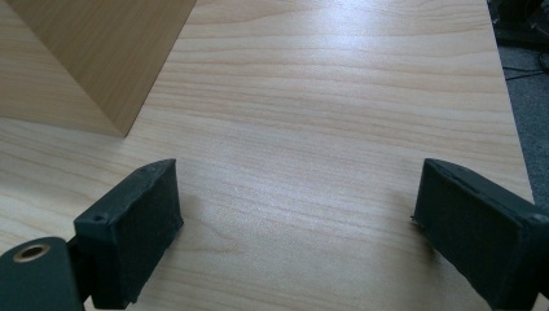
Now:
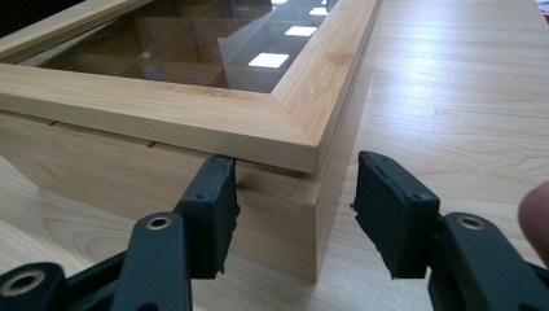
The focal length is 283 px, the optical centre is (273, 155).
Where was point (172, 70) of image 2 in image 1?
out of view
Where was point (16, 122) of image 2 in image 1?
out of view
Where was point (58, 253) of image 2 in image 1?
out of view
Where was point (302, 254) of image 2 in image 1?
[67, 86]
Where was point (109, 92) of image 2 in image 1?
out of view
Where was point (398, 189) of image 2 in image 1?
on the gripper
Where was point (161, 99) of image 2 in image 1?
out of view
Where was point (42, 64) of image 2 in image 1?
out of view
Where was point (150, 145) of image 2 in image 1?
out of view
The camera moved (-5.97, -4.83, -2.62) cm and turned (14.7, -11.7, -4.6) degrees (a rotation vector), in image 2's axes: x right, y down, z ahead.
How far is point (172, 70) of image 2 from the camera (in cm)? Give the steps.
Match in image 1: out of view, so can't triangulate
Depth by eye ≈ 19.9 cm
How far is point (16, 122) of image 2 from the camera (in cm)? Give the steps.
Match in image 1: out of view, so can't triangulate
Depth by eye ≈ 15.4 cm
